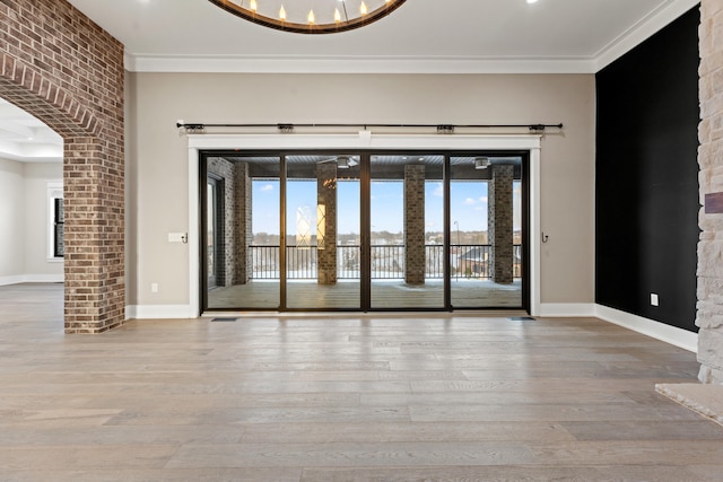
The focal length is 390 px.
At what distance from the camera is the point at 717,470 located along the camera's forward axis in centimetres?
177

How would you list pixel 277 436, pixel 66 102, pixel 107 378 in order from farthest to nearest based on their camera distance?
pixel 66 102, pixel 107 378, pixel 277 436

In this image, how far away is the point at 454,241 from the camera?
958 centimetres

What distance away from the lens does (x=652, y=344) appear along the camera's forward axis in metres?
3.77

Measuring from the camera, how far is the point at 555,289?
5.12 meters

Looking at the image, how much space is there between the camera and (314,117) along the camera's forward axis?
5.08m

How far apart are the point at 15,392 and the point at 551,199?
5.63 metres

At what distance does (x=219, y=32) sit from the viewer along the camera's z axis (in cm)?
438

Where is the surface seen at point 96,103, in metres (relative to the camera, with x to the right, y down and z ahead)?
(-2.94, -1.53, 4.36)

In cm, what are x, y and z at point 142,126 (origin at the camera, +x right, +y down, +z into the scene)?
(-280, -146, 504)

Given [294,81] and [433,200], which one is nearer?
[294,81]

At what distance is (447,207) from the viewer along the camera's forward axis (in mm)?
5289

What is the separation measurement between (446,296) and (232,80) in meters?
4.00

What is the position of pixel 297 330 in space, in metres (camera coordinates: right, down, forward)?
(-0.71, 1.00, 4.40)

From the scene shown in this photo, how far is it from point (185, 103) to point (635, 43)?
17.6 ft

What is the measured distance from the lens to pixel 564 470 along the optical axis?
5.81 feet

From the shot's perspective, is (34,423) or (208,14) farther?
(208,14)

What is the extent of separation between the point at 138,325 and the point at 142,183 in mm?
1796

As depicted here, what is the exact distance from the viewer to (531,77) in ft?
16.7

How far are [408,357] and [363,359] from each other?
393 mm

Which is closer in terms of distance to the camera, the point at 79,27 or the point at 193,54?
the point at 79,27

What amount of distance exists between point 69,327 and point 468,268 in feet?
25.9

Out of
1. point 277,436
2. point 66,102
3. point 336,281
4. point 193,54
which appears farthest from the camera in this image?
point 336,281
